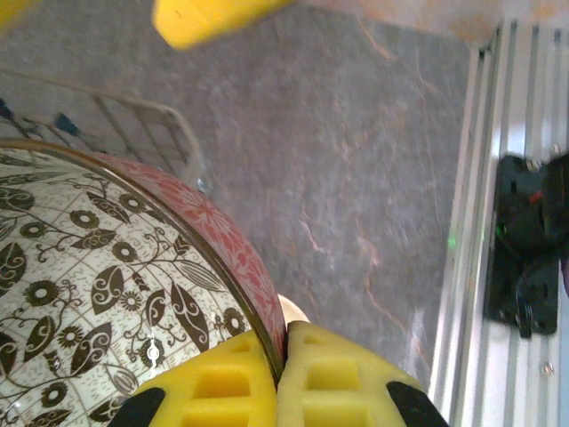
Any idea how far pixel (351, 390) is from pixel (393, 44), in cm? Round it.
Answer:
Somewhere around 50 cm.
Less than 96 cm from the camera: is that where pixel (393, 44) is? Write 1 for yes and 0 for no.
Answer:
1
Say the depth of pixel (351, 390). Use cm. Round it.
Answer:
That's 7 cm.
